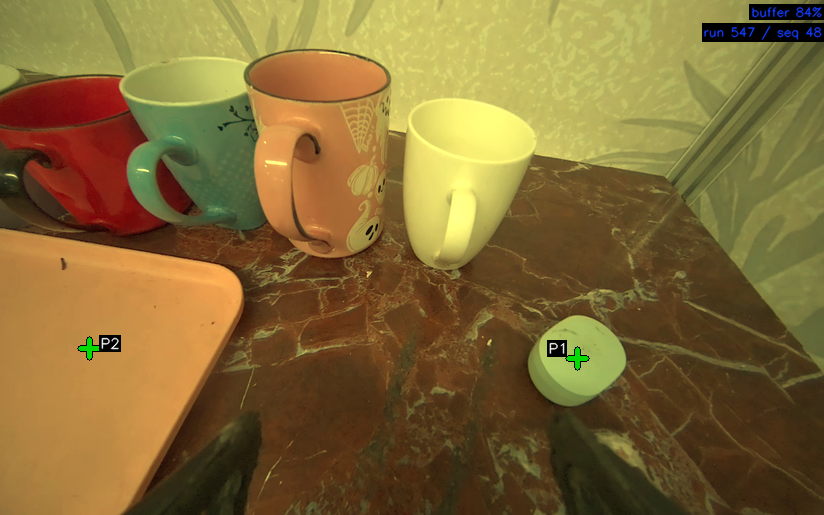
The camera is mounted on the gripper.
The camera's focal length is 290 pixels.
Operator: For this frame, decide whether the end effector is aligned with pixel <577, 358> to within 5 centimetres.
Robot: no
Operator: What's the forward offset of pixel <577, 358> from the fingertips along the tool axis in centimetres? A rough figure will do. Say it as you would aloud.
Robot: seven centimetres
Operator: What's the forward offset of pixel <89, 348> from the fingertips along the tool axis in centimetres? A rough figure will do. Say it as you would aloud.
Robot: seven centimetres
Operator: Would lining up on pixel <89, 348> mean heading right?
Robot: no
